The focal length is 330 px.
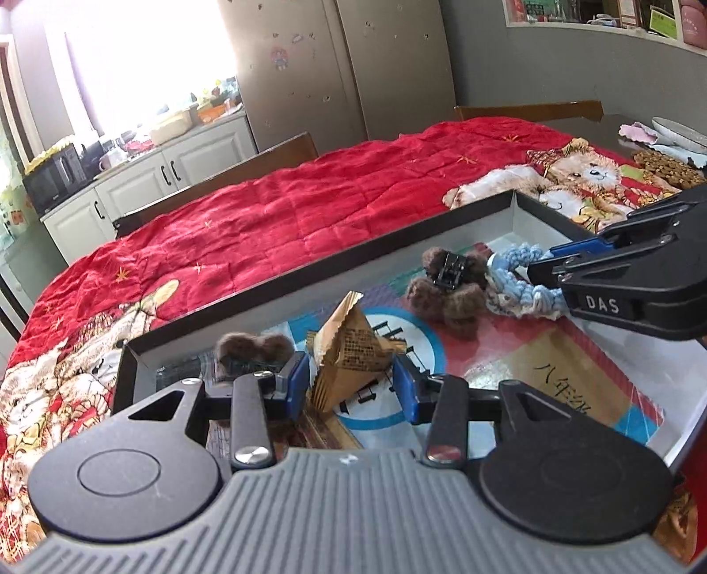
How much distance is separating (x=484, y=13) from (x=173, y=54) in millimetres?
1704

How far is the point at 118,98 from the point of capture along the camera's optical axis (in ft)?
4.730

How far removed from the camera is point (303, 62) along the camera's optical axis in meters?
1.052

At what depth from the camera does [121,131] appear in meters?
1.477

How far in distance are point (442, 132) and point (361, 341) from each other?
0.460 metres

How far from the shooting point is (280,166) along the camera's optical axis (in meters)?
0.620

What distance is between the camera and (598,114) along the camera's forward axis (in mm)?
620

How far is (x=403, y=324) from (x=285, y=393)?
0.361 feet

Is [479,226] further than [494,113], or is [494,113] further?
[494,113]

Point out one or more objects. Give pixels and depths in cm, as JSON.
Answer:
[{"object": "brown paper packet", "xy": [351, 349], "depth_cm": 14.9}]

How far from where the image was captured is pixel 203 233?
371mm

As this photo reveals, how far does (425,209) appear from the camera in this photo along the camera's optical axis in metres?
0.316

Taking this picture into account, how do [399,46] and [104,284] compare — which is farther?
[399,46]

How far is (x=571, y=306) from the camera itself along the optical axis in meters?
0.127

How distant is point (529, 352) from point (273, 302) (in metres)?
0.162

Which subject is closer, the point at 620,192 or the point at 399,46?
the point at 620,192

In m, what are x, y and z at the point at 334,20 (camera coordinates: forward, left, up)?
(0.981, 0.059, 1.005)

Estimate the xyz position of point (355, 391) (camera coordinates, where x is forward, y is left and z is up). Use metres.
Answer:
(0.160, -0.002, -0.056)
